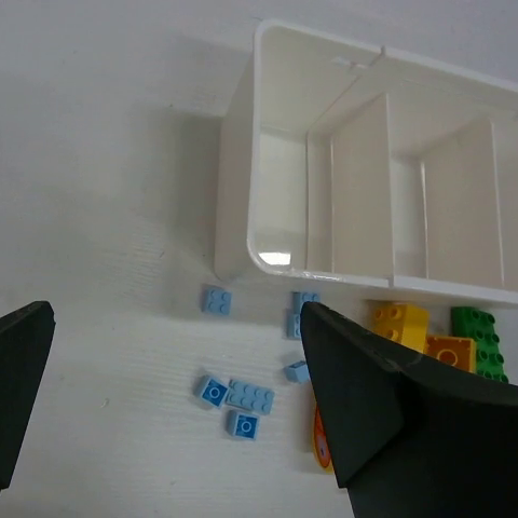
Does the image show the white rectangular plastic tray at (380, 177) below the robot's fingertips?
no
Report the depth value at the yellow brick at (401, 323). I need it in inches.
11.5 in
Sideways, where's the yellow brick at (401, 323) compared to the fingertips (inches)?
right: 5.8 in
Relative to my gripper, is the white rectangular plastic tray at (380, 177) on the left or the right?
right
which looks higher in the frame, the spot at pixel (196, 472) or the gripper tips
the gripper tips
